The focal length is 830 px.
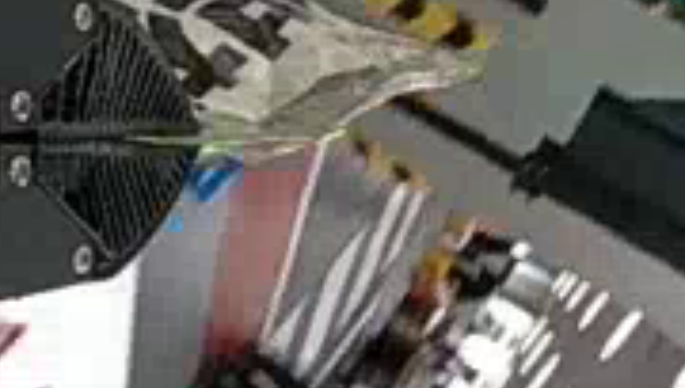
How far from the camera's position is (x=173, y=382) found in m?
4.600

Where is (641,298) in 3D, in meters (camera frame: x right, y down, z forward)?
(1.028, 0.362, 2.764)

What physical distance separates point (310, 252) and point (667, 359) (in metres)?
3.134

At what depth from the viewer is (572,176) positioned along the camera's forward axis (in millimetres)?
1809

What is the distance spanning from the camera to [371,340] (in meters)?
11.997

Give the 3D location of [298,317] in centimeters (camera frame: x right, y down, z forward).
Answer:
(-31.0, 94.3, 651.4)

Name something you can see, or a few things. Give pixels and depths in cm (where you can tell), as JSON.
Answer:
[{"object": "white table", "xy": [89, 344], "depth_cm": 131.6}, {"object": "crinkled snack bag", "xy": [313, 66]}]

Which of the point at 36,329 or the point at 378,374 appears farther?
the point at 378,374

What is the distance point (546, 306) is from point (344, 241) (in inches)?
297.07

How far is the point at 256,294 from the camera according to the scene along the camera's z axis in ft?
16.652

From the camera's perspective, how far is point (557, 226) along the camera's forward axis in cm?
279.3

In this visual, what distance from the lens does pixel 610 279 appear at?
2790 mm

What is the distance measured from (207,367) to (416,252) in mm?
6280

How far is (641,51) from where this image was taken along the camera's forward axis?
9.231ft

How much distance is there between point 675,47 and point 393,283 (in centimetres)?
787.2

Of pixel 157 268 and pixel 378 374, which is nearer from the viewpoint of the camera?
pixel 157 268

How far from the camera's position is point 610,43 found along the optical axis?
110.48 inches

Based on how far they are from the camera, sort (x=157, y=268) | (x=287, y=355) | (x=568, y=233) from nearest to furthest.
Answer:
(x=568, y=233) → (x=157, y=268) → (x=287, y=355)
